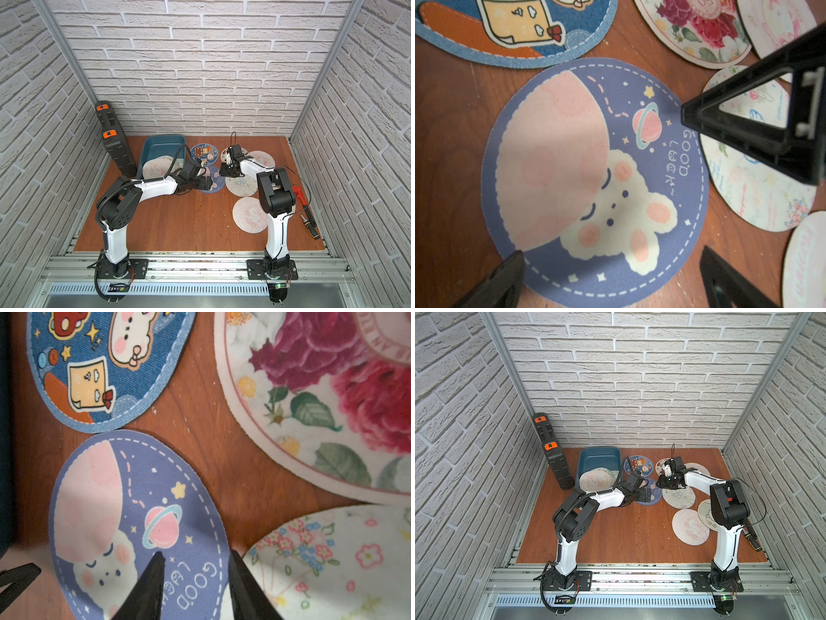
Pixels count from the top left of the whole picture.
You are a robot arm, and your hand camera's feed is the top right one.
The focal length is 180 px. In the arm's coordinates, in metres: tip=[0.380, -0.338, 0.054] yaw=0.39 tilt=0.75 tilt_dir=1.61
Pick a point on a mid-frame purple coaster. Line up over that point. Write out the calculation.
Mid-frame purple coaster: at (597, 168)
Spot straight below the gripper: (598, 238)
Offset right in the image ≈ -0.001 m
Offset up in the image ≈ 0.047 m
Image right, in the arm's axes = (cos(yaw), sin(yaw)) = (cos(0.39), sin(0.39)) = (0.925, 0.380)
Image up, in the arm's axes = (-sin(yaw), cos(yaw)) = (-0.380, 0.925)
Move = offset right × image right + offset up × image up = -0.001 × (0.925, 0.380) + 0.047 × (-0.380, 0.925) = (-0.019, 0.043) m
New position = tip + move = (0.380, -0.338) + (-0.019, 0.043) = (0.361, -0.295) m
Distance to move = √((-0.019)² + 0.043²) = 0.047 m
Already lined up (within 0.02 m)? 0.047 ≥ 0.02, so no
